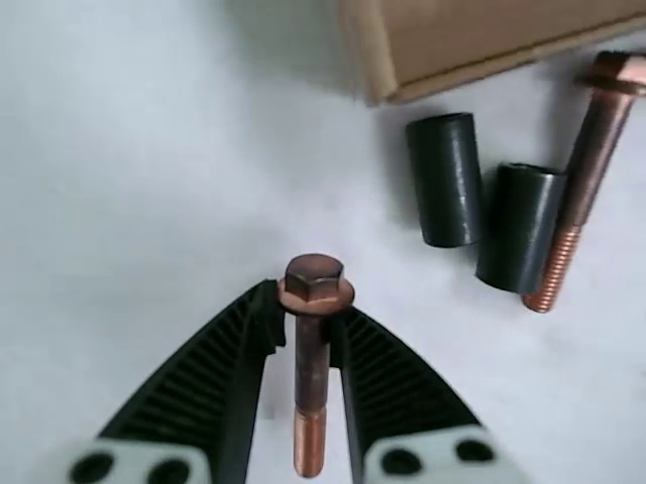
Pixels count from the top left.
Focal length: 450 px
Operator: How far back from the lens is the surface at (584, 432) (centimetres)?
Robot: ~16.4 centimetres
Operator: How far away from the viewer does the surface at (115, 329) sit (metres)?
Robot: ~0.160 metres
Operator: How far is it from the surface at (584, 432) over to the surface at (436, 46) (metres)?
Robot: ~0.142 metres
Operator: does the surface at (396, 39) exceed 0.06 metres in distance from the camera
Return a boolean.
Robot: true
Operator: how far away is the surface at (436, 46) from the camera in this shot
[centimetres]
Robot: ~12.9 centimetres
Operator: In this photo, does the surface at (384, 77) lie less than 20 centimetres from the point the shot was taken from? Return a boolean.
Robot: true
